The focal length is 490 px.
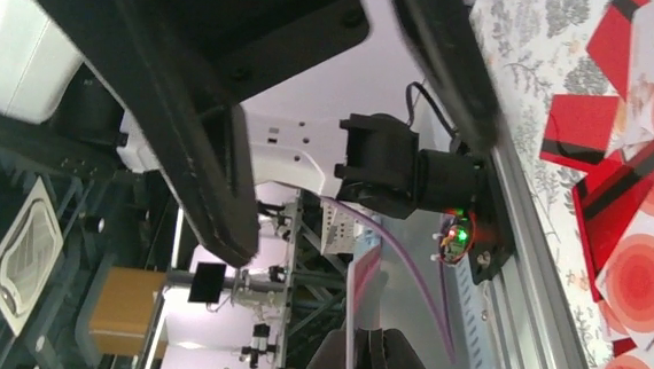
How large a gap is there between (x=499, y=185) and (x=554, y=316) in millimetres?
140

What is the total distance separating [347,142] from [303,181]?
53 millimetres

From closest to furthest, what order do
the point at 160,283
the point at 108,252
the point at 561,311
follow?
the point at 561,311 < the point at 160,283 < the point at 108,252

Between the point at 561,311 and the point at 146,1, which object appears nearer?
the point at 146,1

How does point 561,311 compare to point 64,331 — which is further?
point 64,331

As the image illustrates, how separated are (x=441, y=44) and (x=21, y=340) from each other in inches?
180.95

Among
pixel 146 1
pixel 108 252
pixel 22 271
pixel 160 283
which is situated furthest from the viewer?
pixel 108 252

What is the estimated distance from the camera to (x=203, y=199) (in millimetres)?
95

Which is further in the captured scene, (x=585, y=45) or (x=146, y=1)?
(x=585, y=45)

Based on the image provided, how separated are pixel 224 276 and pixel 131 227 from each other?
1.410 m

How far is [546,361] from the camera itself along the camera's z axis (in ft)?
1.118

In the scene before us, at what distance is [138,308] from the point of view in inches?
164.24

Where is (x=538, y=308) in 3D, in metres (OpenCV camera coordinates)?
(0.161, 0.095, 0.363)

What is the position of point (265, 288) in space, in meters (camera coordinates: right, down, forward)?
(-0.451, 0.777, 3.743)

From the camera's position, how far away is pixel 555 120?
380mm

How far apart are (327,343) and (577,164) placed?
319 millimetres

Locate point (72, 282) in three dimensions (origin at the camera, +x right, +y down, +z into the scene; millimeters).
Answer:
(-2129, 825, 4296)

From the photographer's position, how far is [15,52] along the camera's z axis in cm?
31.5

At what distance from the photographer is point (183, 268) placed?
3.902 meters

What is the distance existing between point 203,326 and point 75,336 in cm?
128.3

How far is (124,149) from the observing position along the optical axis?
422 millimetres

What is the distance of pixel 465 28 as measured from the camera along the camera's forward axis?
0.089 m

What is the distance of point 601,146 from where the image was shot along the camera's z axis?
318mm
